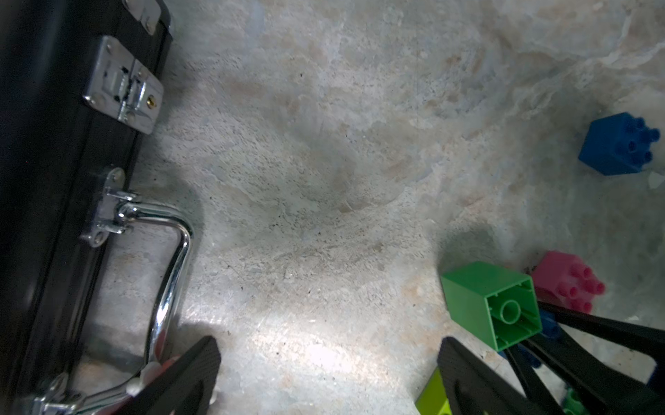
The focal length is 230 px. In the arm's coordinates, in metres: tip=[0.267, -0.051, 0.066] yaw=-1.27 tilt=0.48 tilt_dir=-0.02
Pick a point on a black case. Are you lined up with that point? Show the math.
Black case: at (61, 141)
Spot straight below the gripper: (313, 291)
Error right in the image ≈ -0.096 m
Error up in the image ≈ 0.075 m
Image right, in the arm's axes = (cos(yaw), sin(yaw)) = (cos(-1.27), sin(-1.27)) = (0.296, -0.955)
Image up, in the arm's axes = (-sin(yaw), cos(yaw)) = (0.955, 0.296)
Move = error right × image right + error up × image up = -0.096 × (0.296, -0.955) + 0.075 × (0.955, 0.296) = (0.043, 0.114) m
New position = tip + move = (0.267, -0.051) + (0.043, 0.114) = (0.310, 0.063) m
Distance to move = √(0.043² + 0.114²) = 0.122 m
Lined up (within 0.02 m)? 0.122 ≥ 0.02, so no
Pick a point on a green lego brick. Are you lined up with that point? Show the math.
Green lego brick: at (490, 296)
Spot straight below the gripper: (313, 291)
Error right in the image ≈ 0.095 m
Error up in the image ≈ 0.006 m, after correcting for the viewing angle (in raw pixels, the point is below the landing spot)
Image right, in the arm's axes = (cos(yaw), sin(yaw)) = (cos(-1.27), sin(-1.27)) = (0.296, -0.955)
Image up, in the arm's axes = (-sin(yaw), cos(yaw)) = (0.955, 0.296)
Move = error right × image right + error up × image up = 0.095 × (0.296, -0.955) + 0.006 × (0.955, 0.296) = (0.034, -0.089) m
New position = tip + move = (0.267, -0.051) + (0.034, -0.089) = (0.301, -0.140) m
Distance to move = √(0.034² + (-0.089)²) = 0.095 m
Lined up (within 0.02 m)? 0.095 ≥ 0.02, so no
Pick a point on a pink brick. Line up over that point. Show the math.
Pink brick: at (566, 284)
Spot straight below the gripper: (313, 291)
Error right in the image ≈ 0.177 m
Error up in the image ≈ 0.002 m
Image right, in the arm's axes = (cos(yaw), sin(yaw)) = (cos(-1.27), sin(-1.27)) = (0.296, -0.955)
Image up, in the arm's axes = (-sin(yaw), cos(yaw)) = (0.955, 0.296)
Move = error right × image right + error up × image up = 0.177 × (0.296, -0.955) + 0.002 × (0.955, 0.296) = (0.054, -0.168) m
New position = tip + move = (0.267, -0.051) + (0.054, -0.168) = (0.321, -0.219) m
Distance to move = √(0.054² + (-0.168)²) = 0.176 m
Already lined up (within 0.02 m)? 0.176 ≥ 0.02, so no
